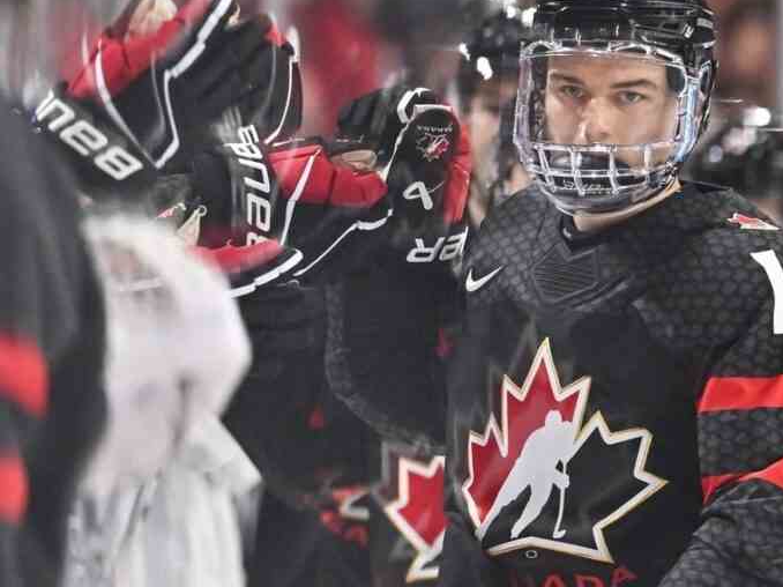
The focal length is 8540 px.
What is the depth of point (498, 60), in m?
9.517
